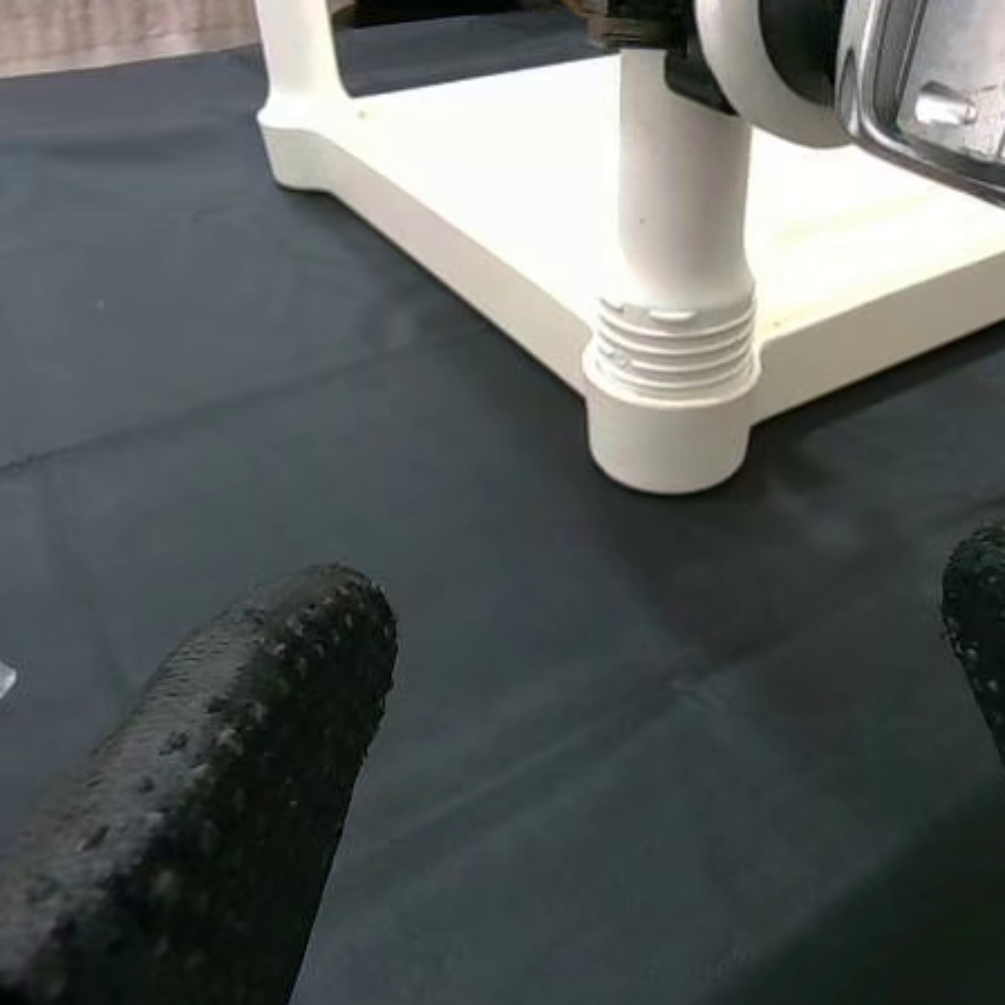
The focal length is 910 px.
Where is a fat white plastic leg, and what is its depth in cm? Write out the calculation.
Pixel: (672, 357)
Edges: (611, 266), (753, 283)
Apparent size = sqrt((753 - 611)**2 + (283 - 266)**2) = 143 px
True size ~ 4.0 cm
Depth = focal length * true size / apparent size = 910 * 4.0 / 143 = 25.5 cm
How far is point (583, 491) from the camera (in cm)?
27.7
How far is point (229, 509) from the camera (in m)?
0.27
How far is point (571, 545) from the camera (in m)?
0.26
